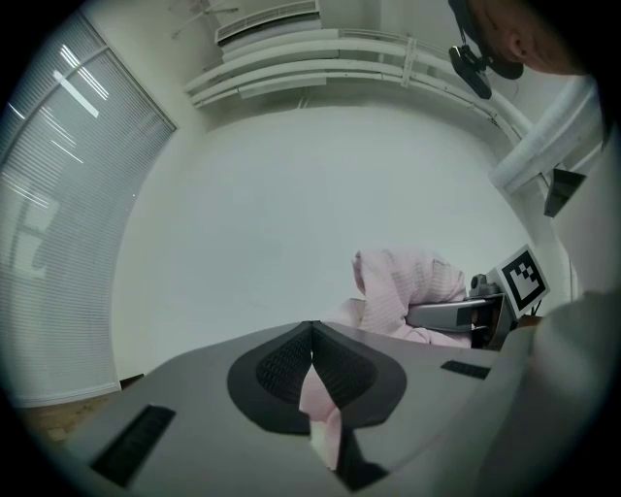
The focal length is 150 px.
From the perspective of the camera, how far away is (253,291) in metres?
0.692

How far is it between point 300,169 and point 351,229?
48.8cm

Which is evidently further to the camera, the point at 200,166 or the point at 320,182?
the point at 200,166

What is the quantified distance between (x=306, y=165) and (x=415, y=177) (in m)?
0.665

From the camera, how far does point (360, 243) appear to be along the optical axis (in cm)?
66.8

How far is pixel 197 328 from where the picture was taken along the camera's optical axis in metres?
0.683

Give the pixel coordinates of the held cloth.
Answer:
[408,292]

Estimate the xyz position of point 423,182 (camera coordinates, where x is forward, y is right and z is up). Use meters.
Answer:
(0.686, 0.676, 0.410)

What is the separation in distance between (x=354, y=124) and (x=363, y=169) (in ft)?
1.559

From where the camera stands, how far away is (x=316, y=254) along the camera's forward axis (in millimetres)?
686

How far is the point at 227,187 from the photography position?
881 mm

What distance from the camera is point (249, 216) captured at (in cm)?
79.4

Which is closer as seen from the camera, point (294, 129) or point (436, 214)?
point (436, 214)

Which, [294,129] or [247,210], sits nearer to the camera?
[247,210]

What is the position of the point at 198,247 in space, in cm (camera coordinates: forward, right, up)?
(80.3, -70.0, 2.8)

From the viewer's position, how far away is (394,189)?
701 millimetres

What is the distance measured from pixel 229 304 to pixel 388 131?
152.3 centimetres

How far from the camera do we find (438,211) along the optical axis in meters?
0.638
